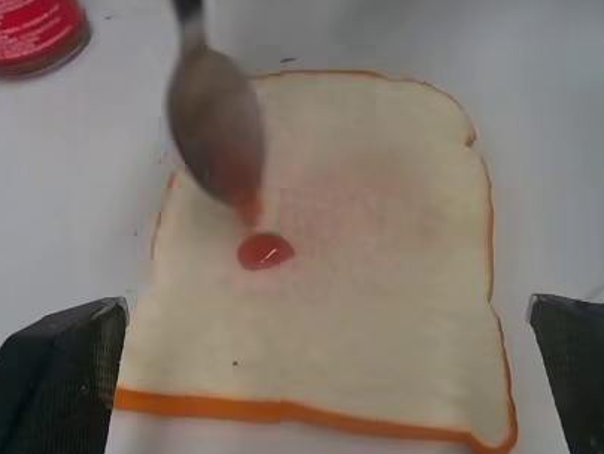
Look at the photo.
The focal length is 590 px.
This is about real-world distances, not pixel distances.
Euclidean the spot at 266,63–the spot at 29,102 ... 10.4 cm
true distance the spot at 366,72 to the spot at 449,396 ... 12.9 cm
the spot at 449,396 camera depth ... 14.4 cm
